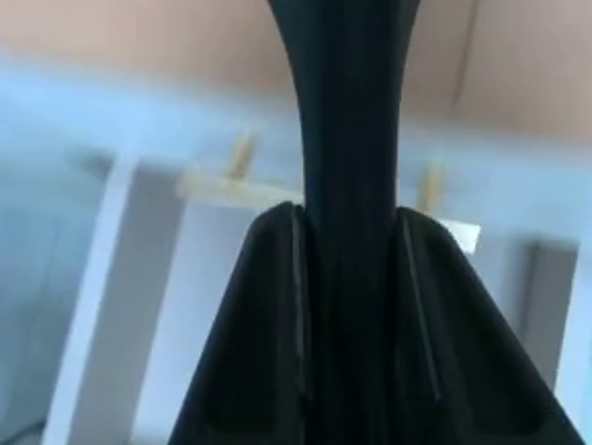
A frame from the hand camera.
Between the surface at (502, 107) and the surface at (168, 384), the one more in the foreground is the surface at (502, 107).
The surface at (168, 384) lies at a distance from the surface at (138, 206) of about 7.2 inches.
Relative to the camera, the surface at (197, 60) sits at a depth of 8.3 inches.
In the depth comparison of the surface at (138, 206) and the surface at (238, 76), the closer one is the surface at (238, 76).
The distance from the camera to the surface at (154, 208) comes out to 20.9 inches.
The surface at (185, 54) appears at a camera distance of 8.3 inches.
